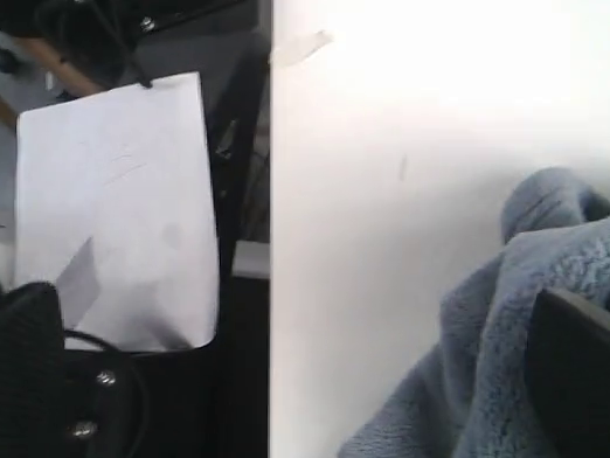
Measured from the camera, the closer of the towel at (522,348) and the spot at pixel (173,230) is the towel at (522,348).
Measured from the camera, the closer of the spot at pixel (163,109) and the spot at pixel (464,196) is the spot at pixel (464,196).
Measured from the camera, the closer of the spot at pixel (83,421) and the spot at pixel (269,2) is the spot at pixel (83,421).
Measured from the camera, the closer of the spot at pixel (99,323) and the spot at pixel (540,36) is the spot at pixel (540,36).
